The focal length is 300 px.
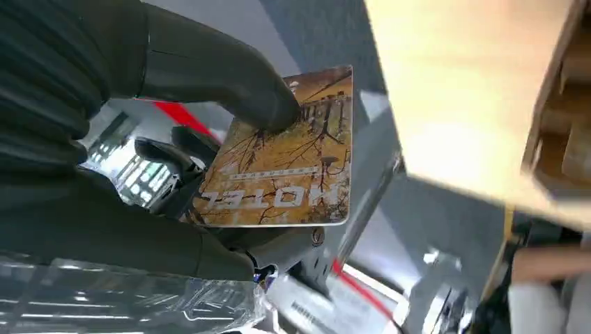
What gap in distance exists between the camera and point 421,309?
3.006 m

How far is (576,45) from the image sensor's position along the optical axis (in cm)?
13.8

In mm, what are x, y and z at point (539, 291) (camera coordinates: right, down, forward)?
(546, 274, 667)

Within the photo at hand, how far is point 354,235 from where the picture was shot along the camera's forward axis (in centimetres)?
186.4

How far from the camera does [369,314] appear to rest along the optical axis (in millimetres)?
6859

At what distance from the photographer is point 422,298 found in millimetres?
3046

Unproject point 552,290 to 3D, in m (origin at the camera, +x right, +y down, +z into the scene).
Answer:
(0.572, 0.270, 0.665)

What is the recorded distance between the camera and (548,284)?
66.9cm

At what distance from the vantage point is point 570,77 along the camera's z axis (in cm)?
14.3

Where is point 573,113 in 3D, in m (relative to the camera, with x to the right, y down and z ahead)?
(0.135, -0.027, 0.145)

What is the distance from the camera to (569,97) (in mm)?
148

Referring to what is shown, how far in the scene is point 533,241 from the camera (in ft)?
2.304
